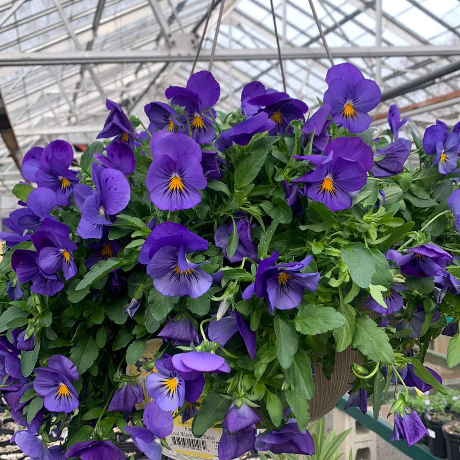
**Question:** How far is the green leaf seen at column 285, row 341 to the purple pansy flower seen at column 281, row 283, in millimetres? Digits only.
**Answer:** 42

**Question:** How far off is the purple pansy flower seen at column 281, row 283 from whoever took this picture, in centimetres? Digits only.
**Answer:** 54.2

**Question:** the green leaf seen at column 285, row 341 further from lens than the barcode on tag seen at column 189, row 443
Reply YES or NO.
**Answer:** NO

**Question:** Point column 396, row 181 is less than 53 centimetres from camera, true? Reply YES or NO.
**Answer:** NO

